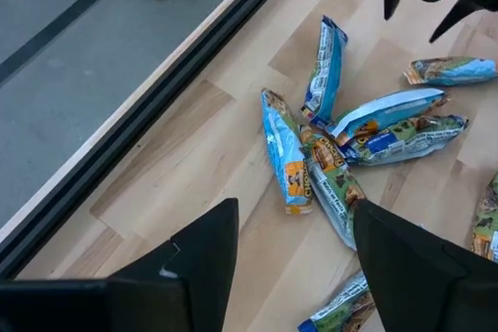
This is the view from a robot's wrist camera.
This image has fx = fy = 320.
Operator: Where does the black frame rail at pixel 29,237 sit relative to the end effector, in its frame, along all three axes (inches)? Positive means left and down and forward.
Robot: [8.3, 3.9, 5.2]
